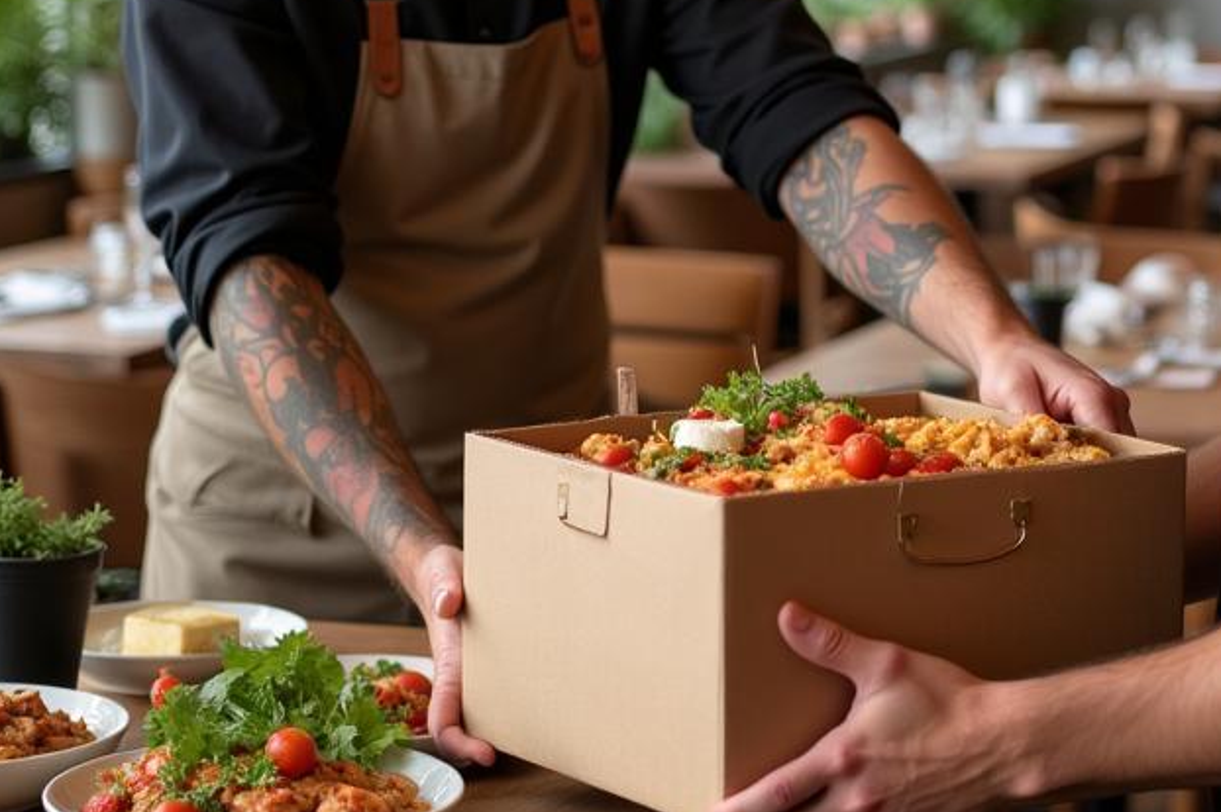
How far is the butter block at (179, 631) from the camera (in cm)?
199.3
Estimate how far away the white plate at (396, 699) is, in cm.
194.0
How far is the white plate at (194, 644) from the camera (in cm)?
195.7
